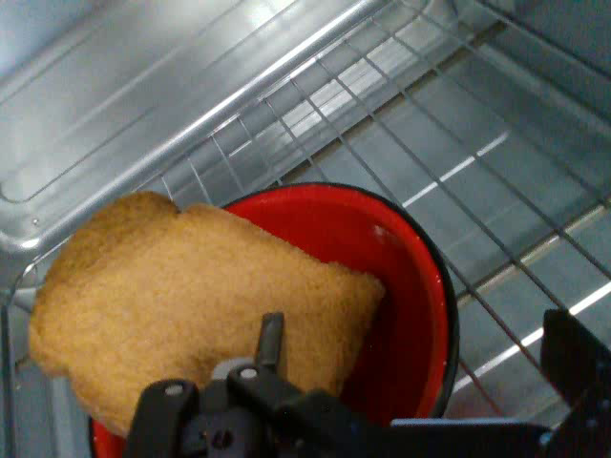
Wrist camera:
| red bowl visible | Yes |
